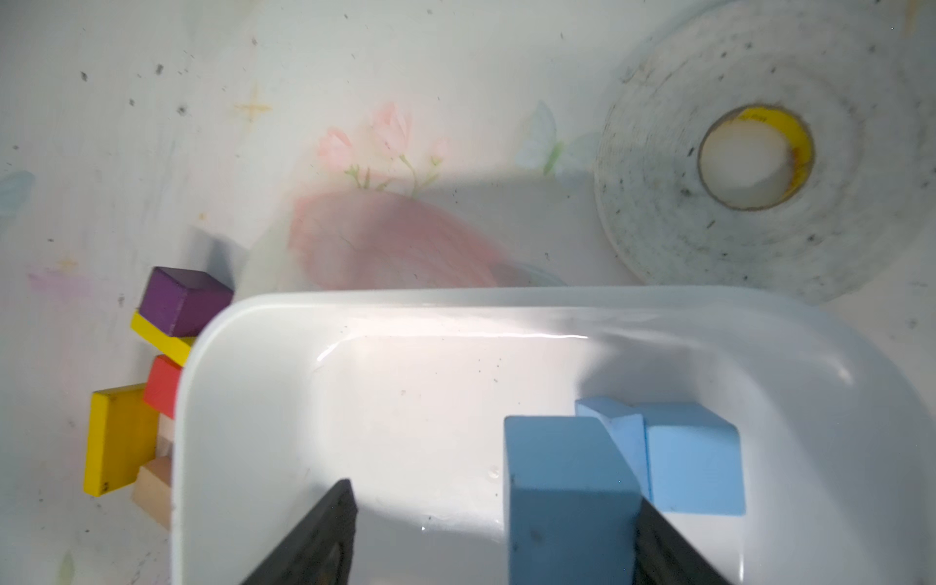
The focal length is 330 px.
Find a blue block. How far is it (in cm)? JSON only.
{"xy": [570, 482], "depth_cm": 7.1}
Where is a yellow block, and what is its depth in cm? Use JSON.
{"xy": [125, 419], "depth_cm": 20.5}
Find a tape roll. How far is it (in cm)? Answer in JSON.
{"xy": [807, 59], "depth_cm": 13.8}
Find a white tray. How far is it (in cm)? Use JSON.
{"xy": [372, 388], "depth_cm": 18.1}
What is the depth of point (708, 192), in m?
0.144
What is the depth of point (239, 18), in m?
0.215
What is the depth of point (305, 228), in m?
0.199
